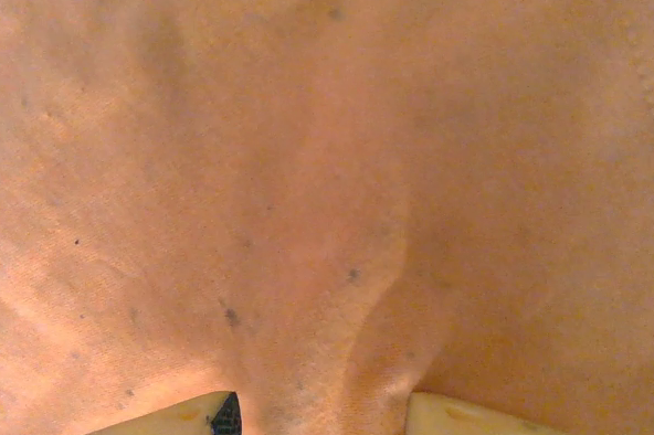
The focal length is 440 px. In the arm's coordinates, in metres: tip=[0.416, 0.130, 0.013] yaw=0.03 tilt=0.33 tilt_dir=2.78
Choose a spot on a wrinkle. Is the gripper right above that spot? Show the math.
Wrinkle: at (377, 310)
Going straight down, the gripper lands at: (328, 403)
Offset right in the image ≈ 0.010 m
Offset up in the image ≈ 0.024 m
Image right, in the arm's axes = (cos(yaw), sin(yaw)) = (cos(0.03), sin(0.03)) = (1.000, 0.030)
Image up, in the arm's axes = (-sin(yaw), cos(yaw)) = (-0.030, 1.000)
Move = offset right · image right + offset up · image up = 0.010 · (1.000, 0.030) + 0.024 · (-0.030, 1.000) = (0.009, 0.024) m
New position = tip + move = (0.416, 0.130) + (0.009, 0.024) = (0.425, 0.154) m
Distance to move = √(0.009² + 0.024²) = 0.026 m
Lined up (within 0.02 m)? 0.026 ≥ 0.02, so no
